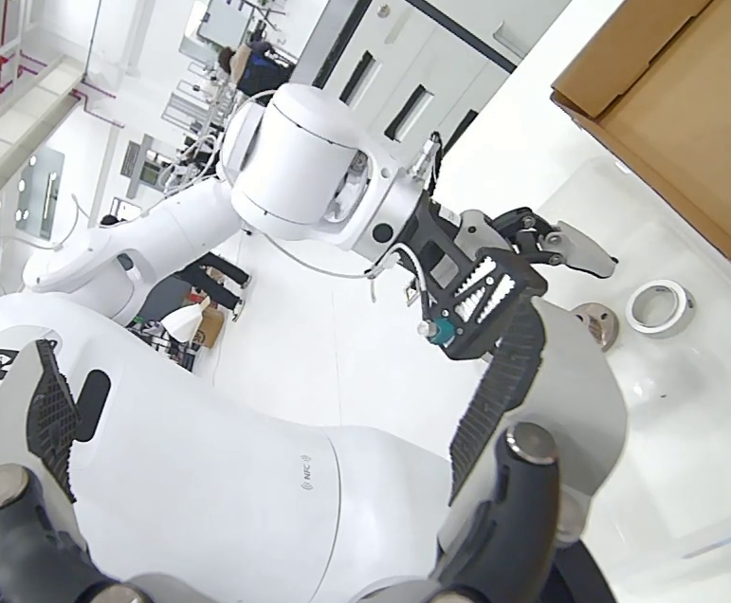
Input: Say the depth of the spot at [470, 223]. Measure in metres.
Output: 0.352
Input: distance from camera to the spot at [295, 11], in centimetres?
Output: 402.6
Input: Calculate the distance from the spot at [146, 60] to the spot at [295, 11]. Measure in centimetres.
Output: 172.7
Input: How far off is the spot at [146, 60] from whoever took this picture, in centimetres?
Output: 447.8
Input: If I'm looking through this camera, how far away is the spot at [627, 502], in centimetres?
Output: 38.7
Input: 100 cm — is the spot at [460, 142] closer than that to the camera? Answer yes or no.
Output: yes
